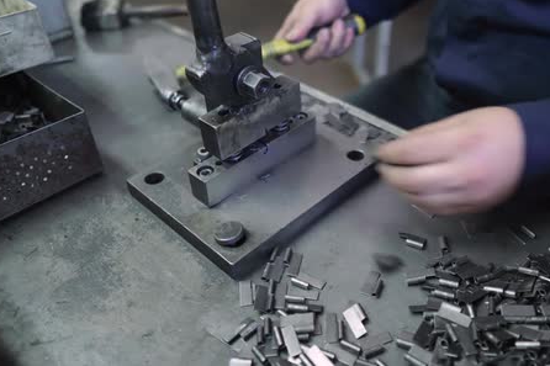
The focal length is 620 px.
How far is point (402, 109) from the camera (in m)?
0.901
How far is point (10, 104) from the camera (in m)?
0.626
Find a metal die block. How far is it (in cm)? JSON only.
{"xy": [252, 164], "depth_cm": 55.5}
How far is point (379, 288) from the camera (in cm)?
49.4
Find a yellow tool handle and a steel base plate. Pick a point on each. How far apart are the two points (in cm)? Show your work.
Yellow tool handle: at (291, 46), depth ≈ 73.0 cm
Steel base plate: at (259, 197), depth ≈ 54.9 cm
Gap across the image ≈ 16.8 cm
Depth gap = 73.0 - 54.9 = 18.1 cm
Distance = sqrt(gap across the image^2 + depth gap^2) = sqrt(16.8^2 + 18.1^2) = 24.7 cm
